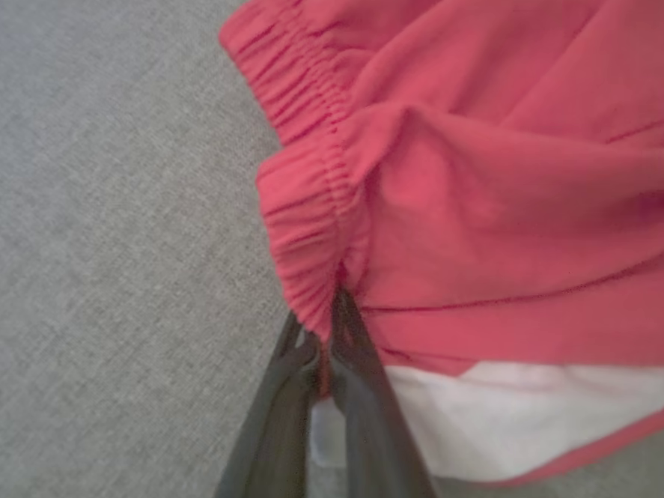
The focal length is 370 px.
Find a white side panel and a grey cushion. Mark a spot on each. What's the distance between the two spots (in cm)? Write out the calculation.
White side panel: at (517, 410), depth ≈ 8.8 cm
Grey cushion: at (30, 243), depth ≈ 10.7 cm
Offset in the image plane ≈ 14.2 cm
Depth offset = 10.7 − 8.8 = 1.9 cm
Total distance = √(offset in the image plane² + depth offset²) = √(14.2² + 1.9²) = 14.3 cm
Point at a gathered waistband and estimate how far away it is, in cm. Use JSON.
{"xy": [308, 228], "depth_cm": 7.8}
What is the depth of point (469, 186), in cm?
8.0
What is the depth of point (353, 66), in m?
0.085
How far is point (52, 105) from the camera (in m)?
0.122
